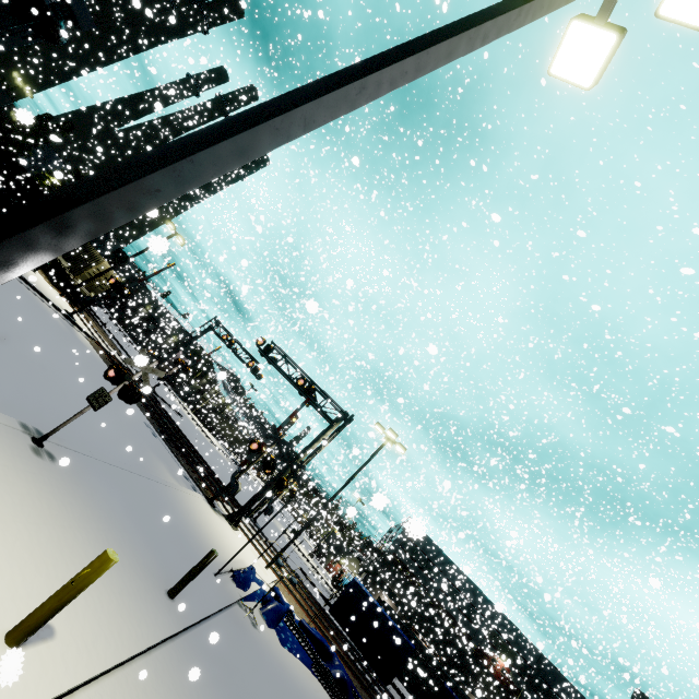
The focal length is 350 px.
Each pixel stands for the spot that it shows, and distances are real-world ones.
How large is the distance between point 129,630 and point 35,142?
371 feet

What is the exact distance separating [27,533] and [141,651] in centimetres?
269

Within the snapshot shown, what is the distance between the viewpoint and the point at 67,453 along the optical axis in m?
8.36

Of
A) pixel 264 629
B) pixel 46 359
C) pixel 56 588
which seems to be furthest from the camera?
pixel 46 359

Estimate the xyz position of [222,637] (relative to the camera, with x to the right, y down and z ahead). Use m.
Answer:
(-3.17, 7.16, 8.70)

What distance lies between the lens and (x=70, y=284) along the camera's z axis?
29.3 meters

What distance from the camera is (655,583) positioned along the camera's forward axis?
11.5 feet

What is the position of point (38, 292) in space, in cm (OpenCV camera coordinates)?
(-1834, -338, 2062)

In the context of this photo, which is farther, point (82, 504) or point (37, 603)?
point (82, 504)

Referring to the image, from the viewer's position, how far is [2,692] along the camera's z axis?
134 inches

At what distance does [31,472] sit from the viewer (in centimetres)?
652

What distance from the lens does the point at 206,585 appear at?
9.77 m

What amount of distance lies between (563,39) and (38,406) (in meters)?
13.8

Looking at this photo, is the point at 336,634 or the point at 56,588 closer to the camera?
the point at 56,588

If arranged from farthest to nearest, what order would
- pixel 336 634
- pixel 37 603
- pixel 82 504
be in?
pixel 336 634, pixel 82 504, pixel 37 603

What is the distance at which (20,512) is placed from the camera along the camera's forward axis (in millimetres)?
5477

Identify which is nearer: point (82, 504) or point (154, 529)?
point (82, 504)

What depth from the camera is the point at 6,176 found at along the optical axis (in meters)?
34.0

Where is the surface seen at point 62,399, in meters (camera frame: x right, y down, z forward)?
(-9.59, 1.66, 11.70)

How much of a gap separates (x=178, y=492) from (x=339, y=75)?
16.0 meters

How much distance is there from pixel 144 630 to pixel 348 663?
58.1ft

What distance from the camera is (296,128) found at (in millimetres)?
2145

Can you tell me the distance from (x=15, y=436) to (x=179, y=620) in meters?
4.99
